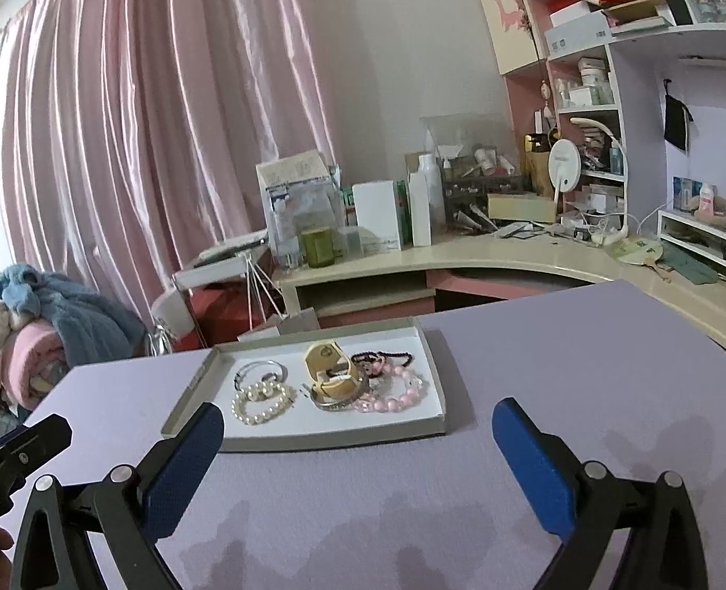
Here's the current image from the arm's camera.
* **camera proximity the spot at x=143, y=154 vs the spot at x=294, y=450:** The spot at x=294, y=450
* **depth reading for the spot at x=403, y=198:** 82.8 centimetres
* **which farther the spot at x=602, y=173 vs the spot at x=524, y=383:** The spot at x=602, y=173
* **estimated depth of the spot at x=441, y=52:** 93.0 centimetres
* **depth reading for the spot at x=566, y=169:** 77.8 centimetres
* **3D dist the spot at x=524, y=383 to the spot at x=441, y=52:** 118.0 centimetres
